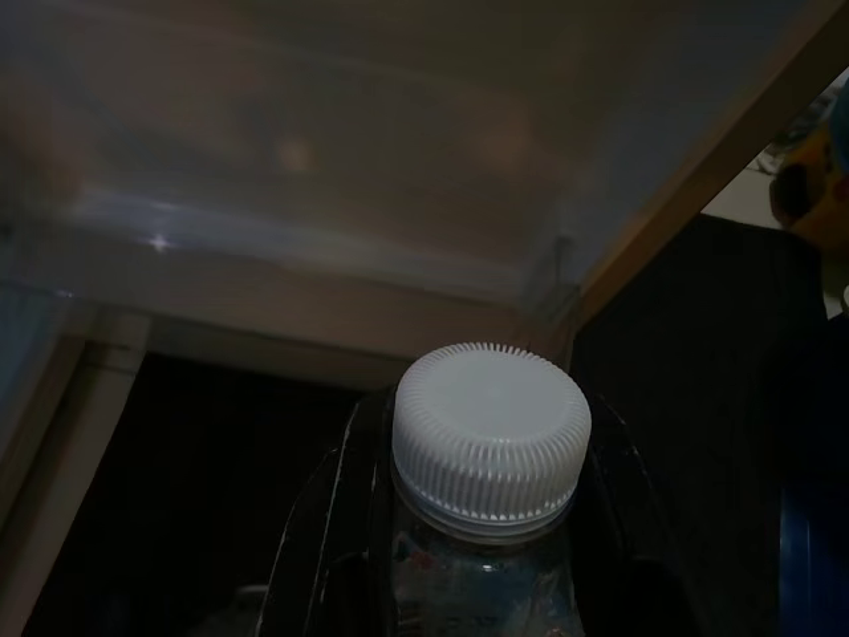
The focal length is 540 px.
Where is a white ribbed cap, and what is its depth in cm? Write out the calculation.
Location: (491, 430)
Edges: (394, 424), (584, 456)
Span in the image = sqrt((584 - 394)^2 + (456 - 424)^2) = 193 px
Real span ≈ 2.6 cm
Depth = focal length * real span / span in the image = 540 * 2.6 / 193 = 7.3 cm
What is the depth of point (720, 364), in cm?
55.4
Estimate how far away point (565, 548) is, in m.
0.076
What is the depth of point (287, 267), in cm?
31.9
